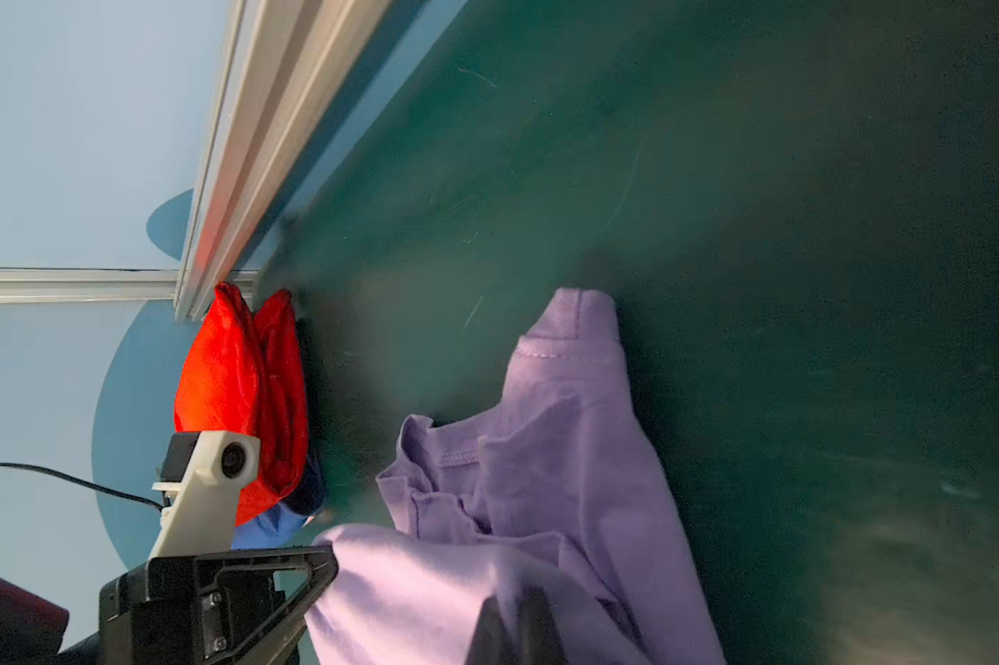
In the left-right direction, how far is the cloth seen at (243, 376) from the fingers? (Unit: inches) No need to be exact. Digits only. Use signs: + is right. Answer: -9
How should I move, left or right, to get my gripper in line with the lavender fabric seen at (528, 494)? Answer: right
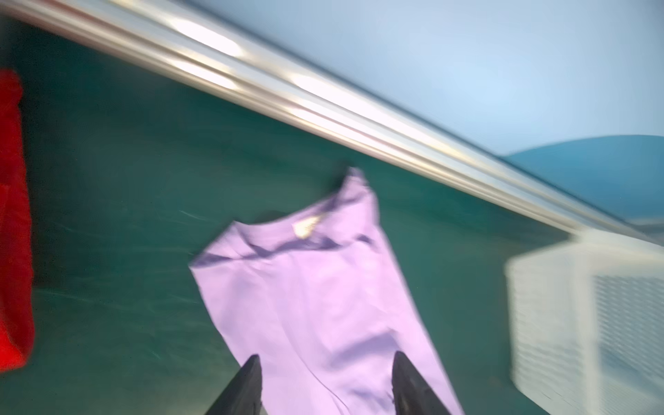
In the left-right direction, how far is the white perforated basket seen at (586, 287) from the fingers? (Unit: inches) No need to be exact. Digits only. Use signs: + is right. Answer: 13
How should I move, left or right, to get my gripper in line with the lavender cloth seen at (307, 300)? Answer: left
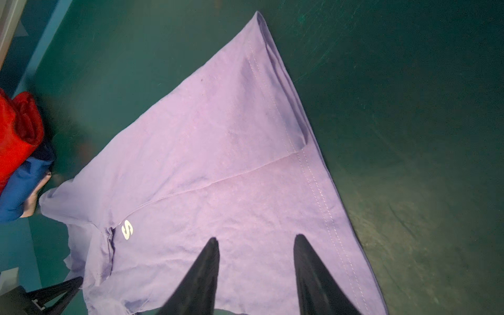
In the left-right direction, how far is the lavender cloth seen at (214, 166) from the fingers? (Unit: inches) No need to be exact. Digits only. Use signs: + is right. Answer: -2
